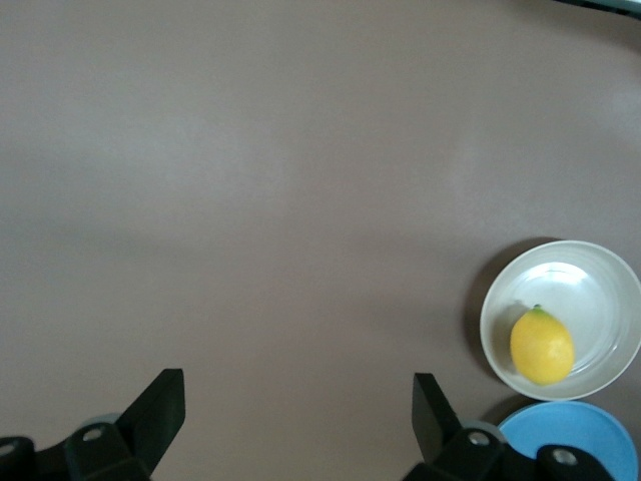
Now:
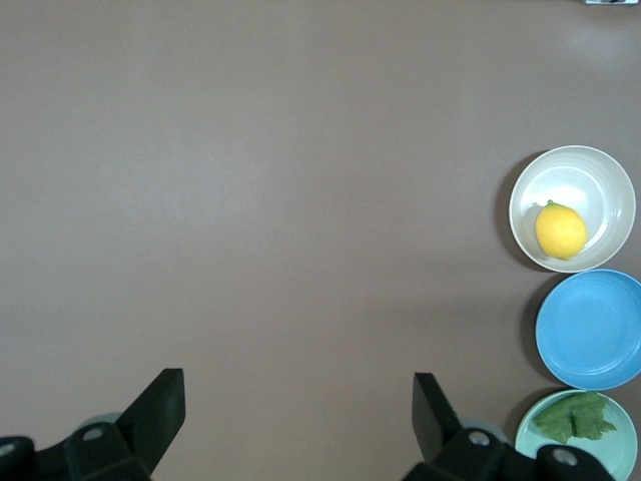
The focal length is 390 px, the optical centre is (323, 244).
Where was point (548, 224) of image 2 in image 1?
[527, 339]
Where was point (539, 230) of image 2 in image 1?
[514, 341]
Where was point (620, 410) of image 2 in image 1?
out of view
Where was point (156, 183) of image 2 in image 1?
[42, 171]
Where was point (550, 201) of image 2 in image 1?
[537, 307]
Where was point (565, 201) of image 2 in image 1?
[556, 309]
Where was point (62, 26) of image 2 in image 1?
out of view
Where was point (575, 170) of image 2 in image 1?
[579, 271]
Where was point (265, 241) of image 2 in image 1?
[170, 273]
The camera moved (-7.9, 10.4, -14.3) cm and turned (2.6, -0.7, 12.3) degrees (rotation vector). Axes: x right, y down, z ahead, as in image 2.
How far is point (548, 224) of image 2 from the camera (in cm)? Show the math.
In image 1: (527, 339)
Lens distortion: small
Without the rotation = (527, 339) rotated by (-2.6, 0.7, -12.3) degrees = (553, 311)
Disparity in y = 311 − 224 = 87 px
Pixels from centre = 311 − 244 = 67 px
Depth = (focal length × move down − pixels from centre × move ahead) ÷ disparity = (390 × 10.4 − 67 × (-14.3)) ÷ 87 = (4056 − (-958.1)) ÷ 87 = 5014.1 ÷ 87 = 57.6 cm
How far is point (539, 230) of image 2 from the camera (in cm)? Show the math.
In image 1: (514, 341)
Lens distortion: small
Without the rotation = (514, 341) rotated by (-2.6, 0.7, -12.3) degrees = (540, 316)
Disparity in y = 316 − 230 = 86 px
Pixels from centre = 316 − 244 = 72 px
Depth = (focal length × move down − pixels from centre × move ahead) ÷ disparity = (390 × 10.4 − 72 × (-14.3)) ÷ 86 = (4056 − (-1029.6)) ÷ 86 = 5085.6 ÷ 86 = 59.1 cm
